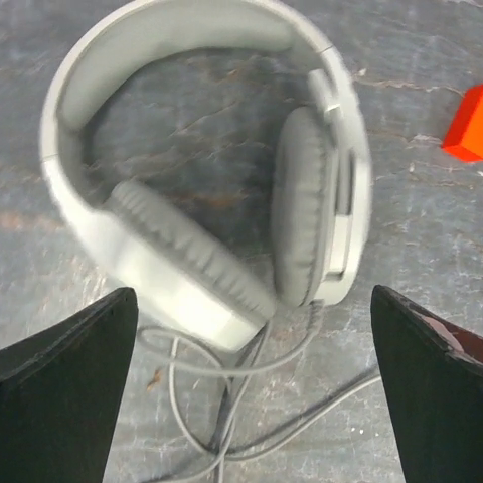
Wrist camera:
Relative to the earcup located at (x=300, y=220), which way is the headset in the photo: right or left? left
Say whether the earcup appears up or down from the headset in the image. up
